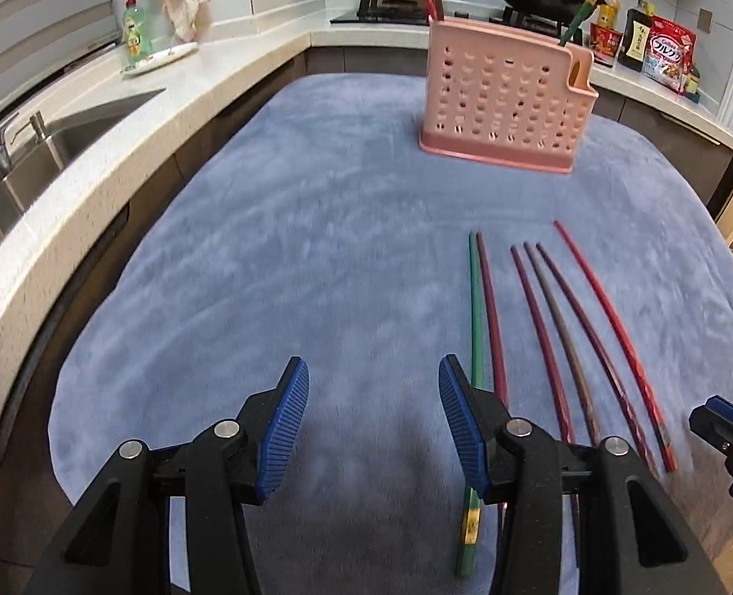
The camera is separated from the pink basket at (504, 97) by 10.7 inches.
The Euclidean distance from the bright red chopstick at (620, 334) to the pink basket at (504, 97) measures 9.5 inches.
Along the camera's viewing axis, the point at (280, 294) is 9.0 inches out.
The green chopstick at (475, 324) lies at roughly 8.5 inches from the camera.
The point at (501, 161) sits 12.9 inches from the camera.
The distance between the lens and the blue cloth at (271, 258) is 9.7 inches.
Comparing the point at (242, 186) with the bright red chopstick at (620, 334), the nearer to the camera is the bright red chopstick at (620, 334).
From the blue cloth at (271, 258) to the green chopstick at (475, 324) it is 6.0 inches.
